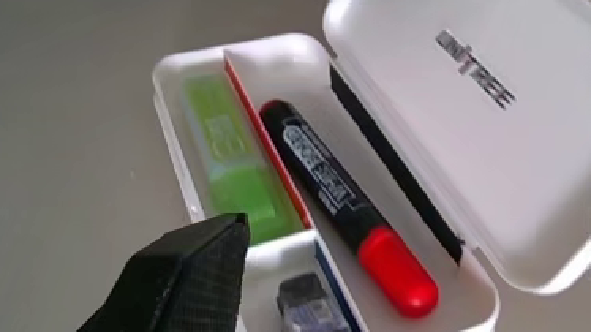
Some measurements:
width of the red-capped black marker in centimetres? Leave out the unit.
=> 1.6
